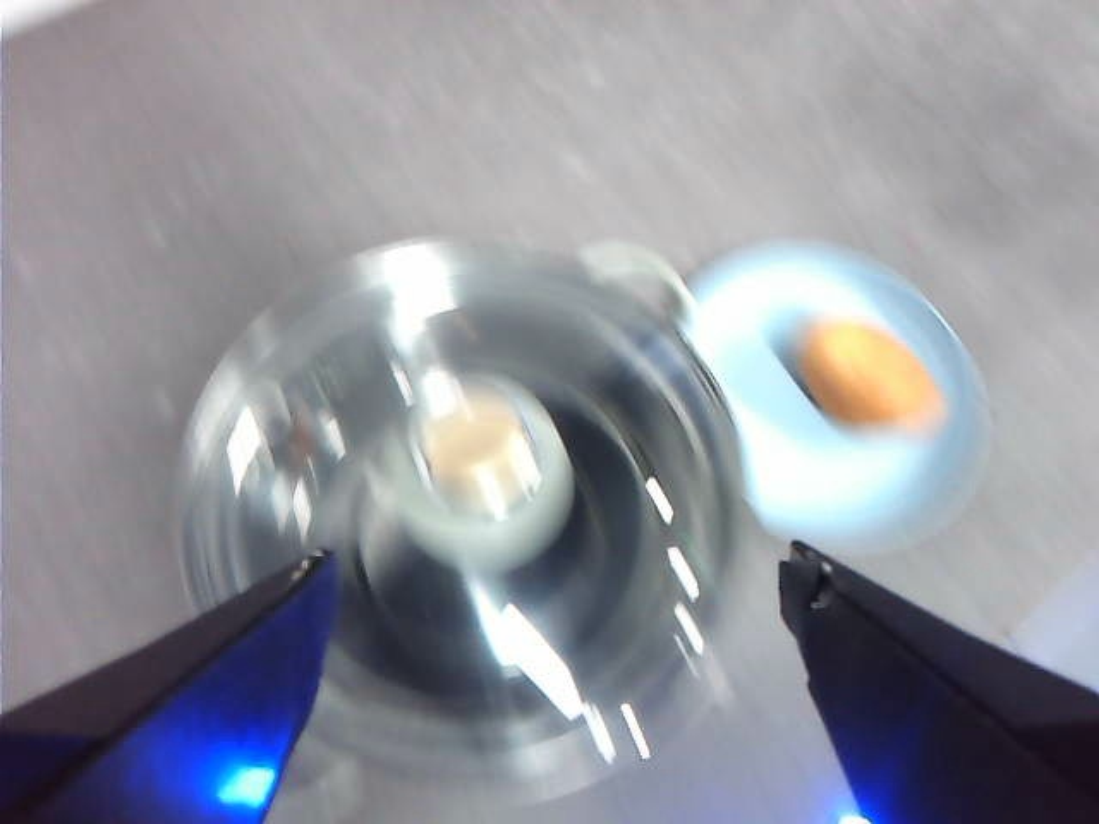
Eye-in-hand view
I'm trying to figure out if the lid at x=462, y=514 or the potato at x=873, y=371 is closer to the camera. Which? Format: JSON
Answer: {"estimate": "lid"}
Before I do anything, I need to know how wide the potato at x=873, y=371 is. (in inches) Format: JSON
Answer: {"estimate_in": 2.5}
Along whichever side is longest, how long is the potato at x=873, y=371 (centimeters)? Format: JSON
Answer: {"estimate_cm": 8.9}
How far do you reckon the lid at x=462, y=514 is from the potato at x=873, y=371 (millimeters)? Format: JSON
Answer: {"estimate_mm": 285}
